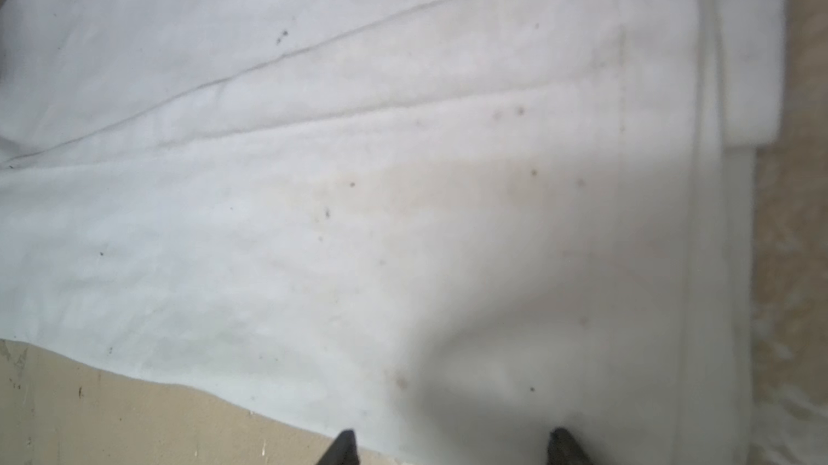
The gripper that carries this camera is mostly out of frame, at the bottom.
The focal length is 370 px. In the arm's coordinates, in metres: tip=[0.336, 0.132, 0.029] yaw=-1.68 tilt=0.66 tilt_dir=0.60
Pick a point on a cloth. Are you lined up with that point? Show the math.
Cloth: pixel (337, 179)
Going straight down, the gripper lands at: (471, 437)
Error right in the picture ≈ -0.043 m
Error up in the picture ≈ 0.073 m
Picture right, in the arm's axes = (cos(yaw), sin(yaw)) = (cos(-1.68), sin(-1.68)) = (-0.109, -0.994)
Picture up, in the arm's axes = (-sin(yaw), cos(yaw)) = (0.994, -0.109)
Move = error right × picture right + error up × picture up = -0.043 × (-0.109, -0.994) + 0.073 × (0.994, -0.109) = (0.077, 0.035) m
New position = tip + move = (0.336, 0.132) + (0.077, 0.035) = (0.413, 0.167) m
Distance to move = √(0.077² + 0.035²) = 0.085 m
Lined up (within 0.02 m)? 0.085 ≥ 0.02, so no
